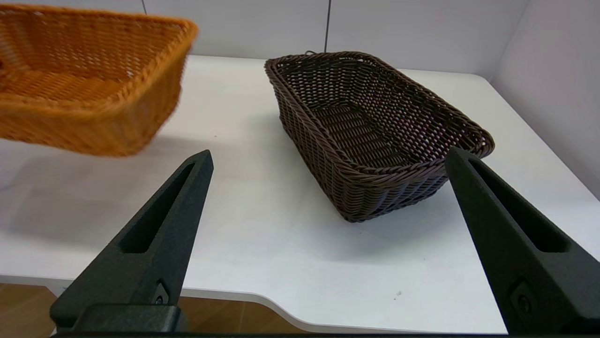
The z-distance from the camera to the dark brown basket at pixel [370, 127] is 18.4 inches.
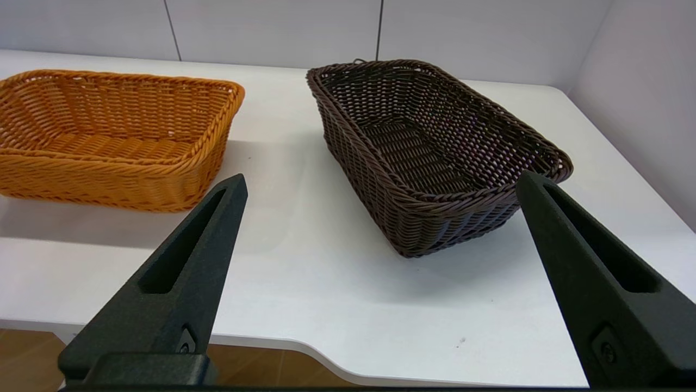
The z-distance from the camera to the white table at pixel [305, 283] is 12.0 inches.
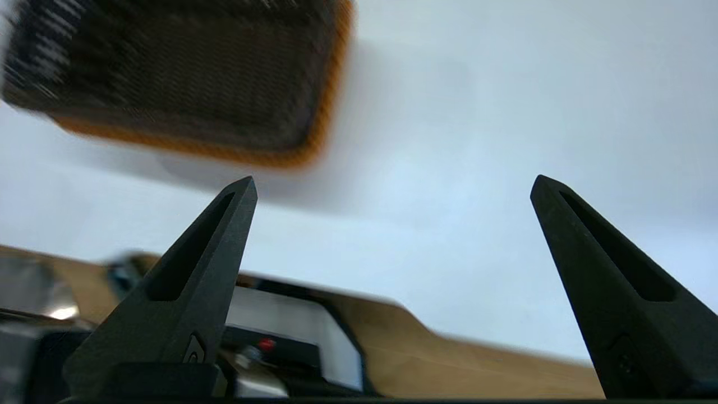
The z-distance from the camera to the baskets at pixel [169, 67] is 17.5 inches.
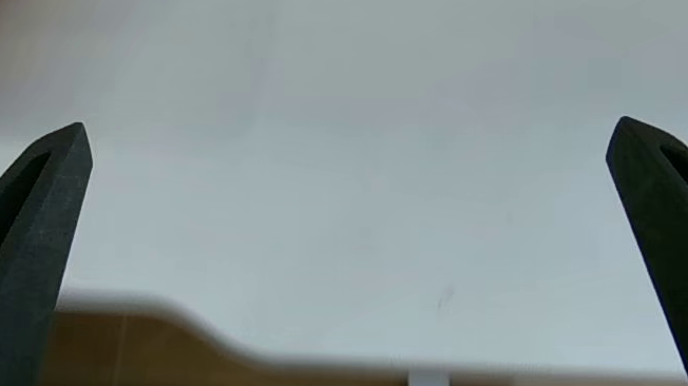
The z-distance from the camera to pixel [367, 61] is 15.2 inches.
